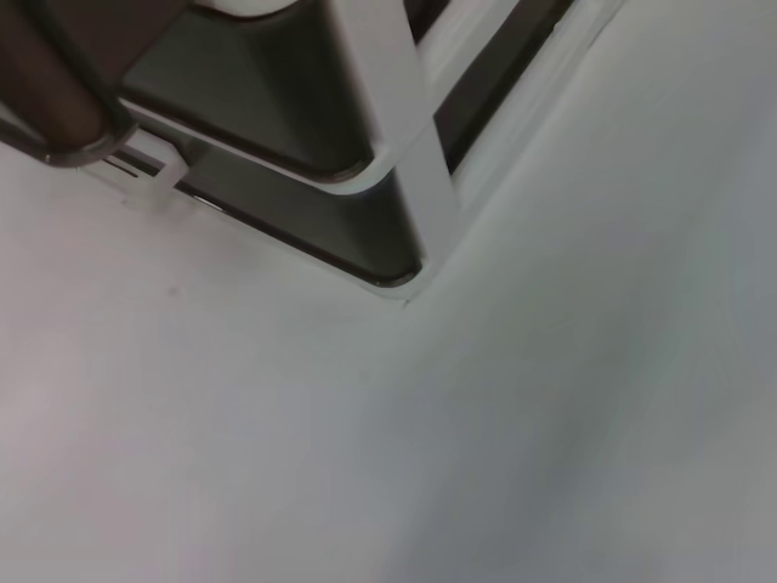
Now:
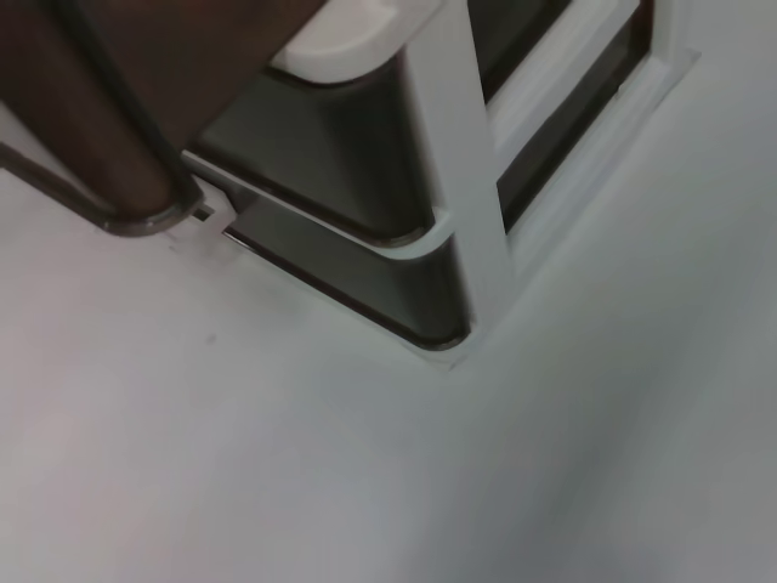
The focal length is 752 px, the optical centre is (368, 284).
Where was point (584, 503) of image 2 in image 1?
[533, 420]
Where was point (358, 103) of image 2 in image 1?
[285, 35]
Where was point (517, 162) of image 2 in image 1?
[456, 99]
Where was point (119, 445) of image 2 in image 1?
[88, 399]
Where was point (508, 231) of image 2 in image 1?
[452, 169]
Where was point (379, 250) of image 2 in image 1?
[322, 187]
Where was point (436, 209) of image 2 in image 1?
[374, 144]
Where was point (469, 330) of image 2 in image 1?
[420, 266]
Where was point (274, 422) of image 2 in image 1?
[238, 366]
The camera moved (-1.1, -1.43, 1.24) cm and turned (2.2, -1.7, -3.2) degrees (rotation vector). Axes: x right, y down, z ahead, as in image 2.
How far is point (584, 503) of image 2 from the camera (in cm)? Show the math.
In image 1: (533, 420)
Lens distortion: small
Without the rotation = (533, 420) rotated by (-2.2, 1.7, 3.2) degrees = (549, 461)
Shift in y = 461 − 503 = -42 px
Pixels from centre = 461 − 284 = 177 px
Depth = (focal length × move down − pixels from centre × move ahead) ÷ shift = (752 × (-1.43) − 177 × 1.24) ÷ (-42) = (-1075.36 − 219.48) ÷ (-42) = -1294.84 ÷ (-42) = 30.8 cm
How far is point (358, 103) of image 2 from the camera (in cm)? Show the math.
In image 1: (285, 35)
Lens distortion: small
Without the rotation = (285, 35) rotated by (-2.2, 1.7, 3.2) degrees = (321, 64)
Shift in y = 64 − 103 = -39 px
Pixels from centre = 64 − 284 = -220 px
Depth = (focal length × move down − pixels from centre × move ahead) ÷ shift = (752 × (-1.43) − (-220) × 1.24) ÷ (-39) = (-1075.36 − (-272.8)) ÷ (-39) = -802.56 ÷ (-39) = 20.6 cm
